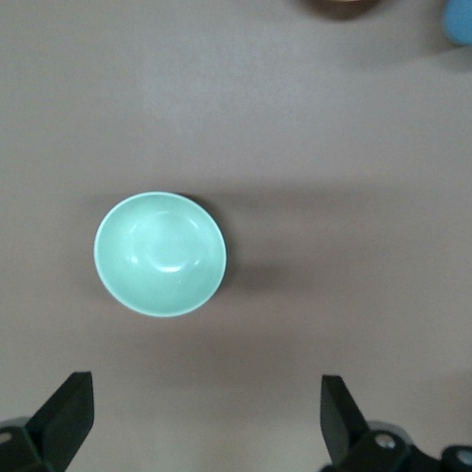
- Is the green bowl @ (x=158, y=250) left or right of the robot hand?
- Left.
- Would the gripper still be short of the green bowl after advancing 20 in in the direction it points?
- Nope.
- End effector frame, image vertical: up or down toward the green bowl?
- Up.
